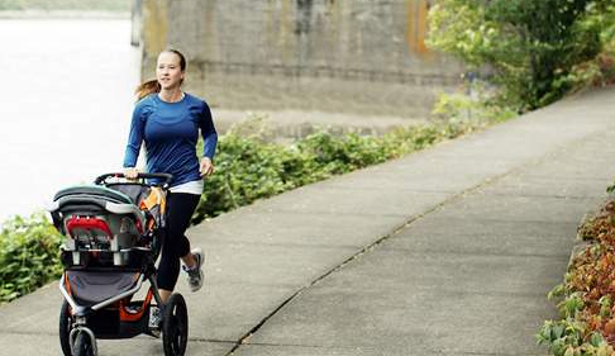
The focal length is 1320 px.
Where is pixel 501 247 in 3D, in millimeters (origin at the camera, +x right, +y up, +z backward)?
(1554, -557, -10504)

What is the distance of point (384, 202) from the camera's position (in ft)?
42.9

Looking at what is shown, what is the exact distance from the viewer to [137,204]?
689cm

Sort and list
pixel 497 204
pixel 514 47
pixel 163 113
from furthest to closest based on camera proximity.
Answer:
pixel 514 47 → pixel 497 204 → pixel 163 113

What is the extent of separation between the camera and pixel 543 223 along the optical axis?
38.3 feet

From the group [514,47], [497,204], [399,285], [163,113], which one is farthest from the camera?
[514,47]

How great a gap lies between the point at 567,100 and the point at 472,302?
53.6 ft

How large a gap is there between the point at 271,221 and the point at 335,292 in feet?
10.6

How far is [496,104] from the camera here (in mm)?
27212

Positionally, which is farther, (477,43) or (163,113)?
(477,43)

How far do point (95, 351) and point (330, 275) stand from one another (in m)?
3.07

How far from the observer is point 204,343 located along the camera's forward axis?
7.55m

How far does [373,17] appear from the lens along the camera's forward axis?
38.2 metres

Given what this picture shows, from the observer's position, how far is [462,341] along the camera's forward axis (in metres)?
7.50

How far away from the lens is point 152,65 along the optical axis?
38942mm

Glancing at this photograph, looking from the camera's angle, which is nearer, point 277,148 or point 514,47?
point 277,148

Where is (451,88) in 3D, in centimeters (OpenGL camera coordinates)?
(402, 251, -3678)

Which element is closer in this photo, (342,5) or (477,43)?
(477,43)

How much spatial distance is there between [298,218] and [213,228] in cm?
93

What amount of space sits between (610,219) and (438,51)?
2783 cm

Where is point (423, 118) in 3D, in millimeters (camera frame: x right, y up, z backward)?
(3282, 1686, -37252)

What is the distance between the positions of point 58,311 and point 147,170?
1.58 m

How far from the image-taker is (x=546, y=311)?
8.22 meters
